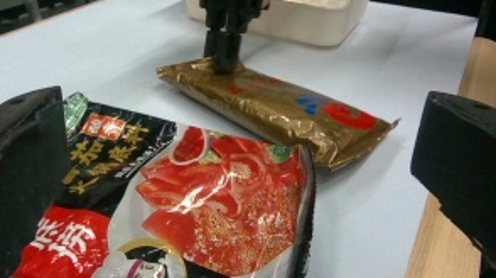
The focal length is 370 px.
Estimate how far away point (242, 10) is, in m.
0.316
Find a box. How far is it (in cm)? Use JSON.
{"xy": [314, 14], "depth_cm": 40.4}
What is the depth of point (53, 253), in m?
0.175
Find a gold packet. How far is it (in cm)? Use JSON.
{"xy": [289, 113], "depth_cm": 27.7}
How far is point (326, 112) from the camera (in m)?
0.280
